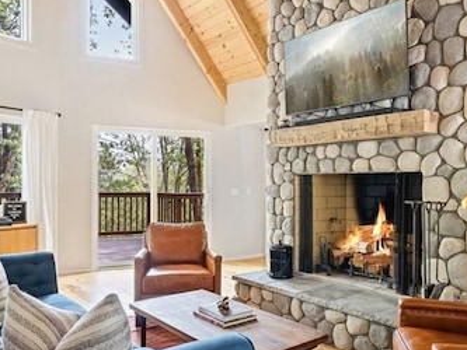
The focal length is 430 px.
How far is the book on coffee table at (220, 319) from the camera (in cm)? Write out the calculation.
Edges: (194, 314), (256, 318)
Real size ≈ 36.2 cm
Size in the image = √((256 − 194)² + (318 − 314)²) = 62 px
Distance = focal length × real size ÷ size in the image = 430 × 36.2 ÷ 62 = 251.1 cm
